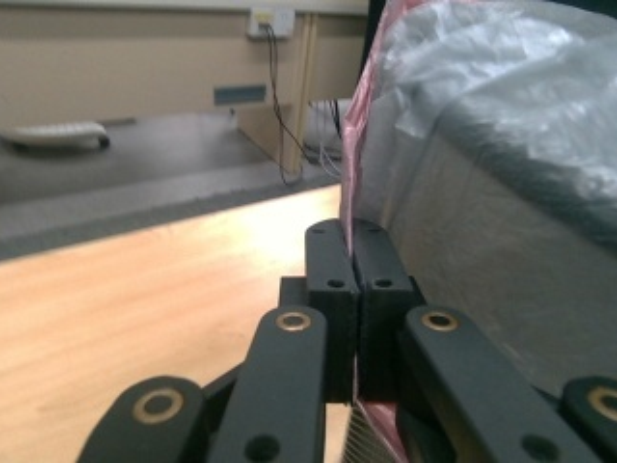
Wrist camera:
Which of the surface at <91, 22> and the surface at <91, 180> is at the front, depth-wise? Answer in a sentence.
When the surface at <91, 22> and the surface at <91, 180> are compared by distance to the camera, the closer is the surface at <91, 22>.
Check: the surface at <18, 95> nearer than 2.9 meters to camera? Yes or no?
yes
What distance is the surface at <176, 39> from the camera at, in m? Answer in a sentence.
The surface at <176, 39> sits 1.3 meters from the camera.
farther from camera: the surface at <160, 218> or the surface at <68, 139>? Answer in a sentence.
Of the surface at <160, 218> and the surface at <68, 139>, the camera is farther from the surface at <68, 139>.
